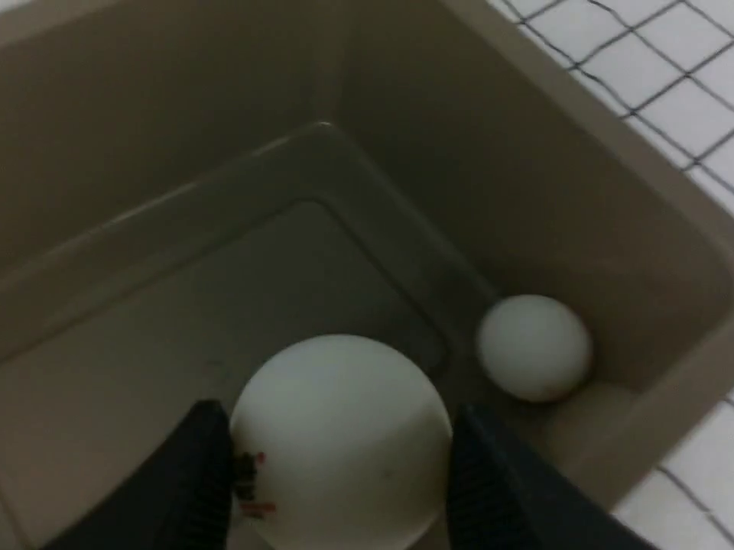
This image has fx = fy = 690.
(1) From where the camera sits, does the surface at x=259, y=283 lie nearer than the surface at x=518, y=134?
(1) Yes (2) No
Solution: 2
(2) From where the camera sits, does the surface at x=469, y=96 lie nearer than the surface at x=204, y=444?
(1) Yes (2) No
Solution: 2
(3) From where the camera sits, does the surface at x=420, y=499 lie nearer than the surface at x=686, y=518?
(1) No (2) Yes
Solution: 2
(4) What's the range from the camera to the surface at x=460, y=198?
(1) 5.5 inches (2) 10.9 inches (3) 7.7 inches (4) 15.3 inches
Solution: 2
